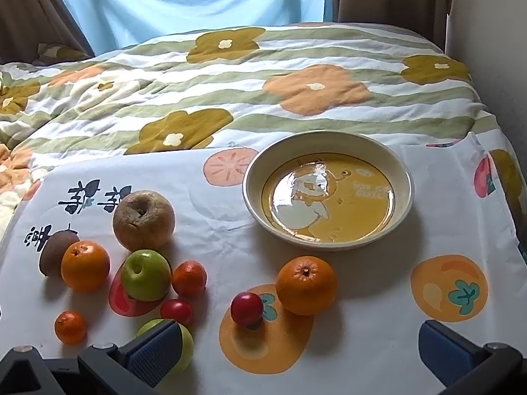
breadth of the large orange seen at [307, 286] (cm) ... 5.8
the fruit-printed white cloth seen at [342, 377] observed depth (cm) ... 31.6
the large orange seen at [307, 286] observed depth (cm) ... 33.2
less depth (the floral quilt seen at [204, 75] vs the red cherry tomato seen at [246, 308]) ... red cherry tomato
